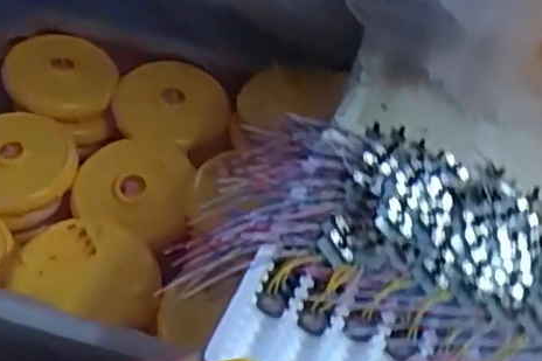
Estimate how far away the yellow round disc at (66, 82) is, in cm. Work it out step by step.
Edge pixels: (1, 76), (118, 76)
True span ≈ 18.4 cm
Span in the image = 118 − 1 = 117 px
Focal length ≈ 690 px
Depth = focal length × true span / span in the image = 690 × 18.4 / 117 = 108.5 cm
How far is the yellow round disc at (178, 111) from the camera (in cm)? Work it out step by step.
Edge pixels: (110, 105), (230, 105)
True span ≈ 18.7 cm
Span in the image = 230 − 110 = 120 px
Depth = focal length × true span / span in the image = 690 × 18.7 / 120 = 107.5 cm
